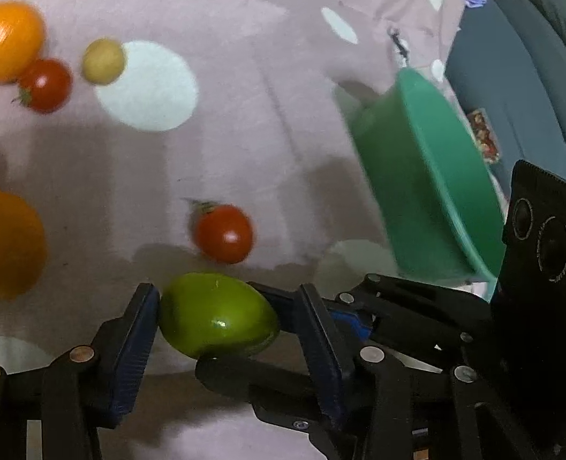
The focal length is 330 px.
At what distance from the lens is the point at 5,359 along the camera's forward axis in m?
0.089

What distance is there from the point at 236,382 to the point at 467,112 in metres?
0.782

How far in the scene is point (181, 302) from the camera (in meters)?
0.106

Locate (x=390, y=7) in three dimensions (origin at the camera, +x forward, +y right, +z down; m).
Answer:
(0.483, 0.216, -0.395)

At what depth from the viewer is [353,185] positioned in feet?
0.715

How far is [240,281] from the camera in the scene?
117 mm

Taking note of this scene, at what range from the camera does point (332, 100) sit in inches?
9.25

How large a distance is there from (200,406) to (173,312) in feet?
0.139

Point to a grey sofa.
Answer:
(552, 54)

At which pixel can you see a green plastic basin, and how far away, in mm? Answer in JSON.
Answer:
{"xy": [419, 172], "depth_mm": 198}

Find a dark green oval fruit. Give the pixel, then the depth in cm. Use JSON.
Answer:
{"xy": [218, 314], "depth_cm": 10.4}

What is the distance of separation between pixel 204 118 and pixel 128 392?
0.166m

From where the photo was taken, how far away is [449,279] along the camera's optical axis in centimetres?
22.9

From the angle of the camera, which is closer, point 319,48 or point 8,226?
point 8,226

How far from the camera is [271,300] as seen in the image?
13.2cm

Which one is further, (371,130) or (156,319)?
(371,130)

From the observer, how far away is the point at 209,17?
0.689 ft

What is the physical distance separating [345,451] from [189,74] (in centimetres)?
22.1

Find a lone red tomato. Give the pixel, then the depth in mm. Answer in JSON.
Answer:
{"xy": [224, 234], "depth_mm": 152}

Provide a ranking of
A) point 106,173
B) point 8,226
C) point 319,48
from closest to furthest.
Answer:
point 8,226 < point 106,173 < point 319,48

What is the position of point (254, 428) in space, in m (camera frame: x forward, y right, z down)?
(0.121, -0.009, 0.084)
